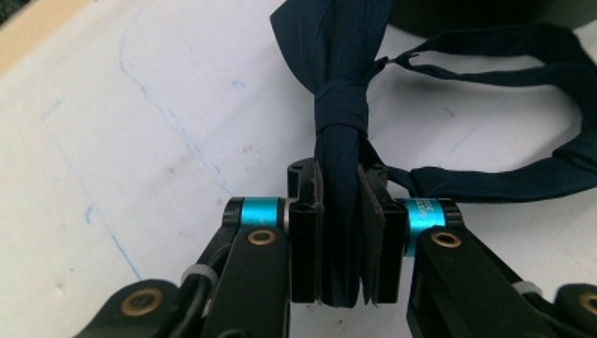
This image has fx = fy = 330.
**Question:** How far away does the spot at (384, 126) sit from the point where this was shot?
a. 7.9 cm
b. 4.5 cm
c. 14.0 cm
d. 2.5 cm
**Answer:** c

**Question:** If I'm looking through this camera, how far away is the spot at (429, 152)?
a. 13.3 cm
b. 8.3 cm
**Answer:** a

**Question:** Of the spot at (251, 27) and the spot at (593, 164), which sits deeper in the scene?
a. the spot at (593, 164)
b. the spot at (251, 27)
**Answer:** b

